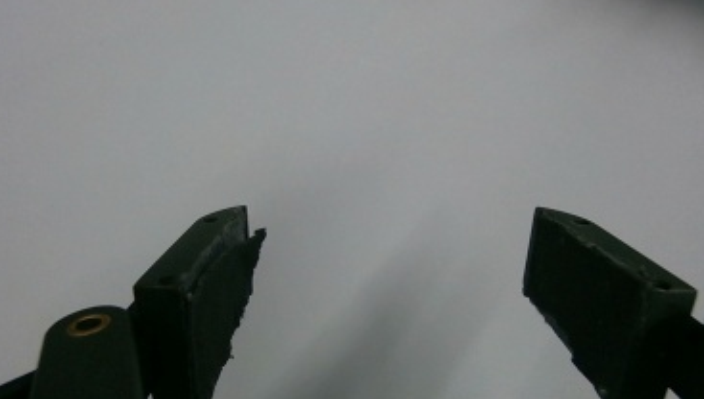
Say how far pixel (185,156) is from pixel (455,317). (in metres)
They're about 0.145 metres apart.
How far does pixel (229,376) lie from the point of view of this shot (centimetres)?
It's about 14.9 centimetres away.
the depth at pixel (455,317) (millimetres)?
Approximately 170 millimetres.
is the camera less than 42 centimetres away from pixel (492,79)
Yes.
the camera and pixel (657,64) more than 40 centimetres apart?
No.
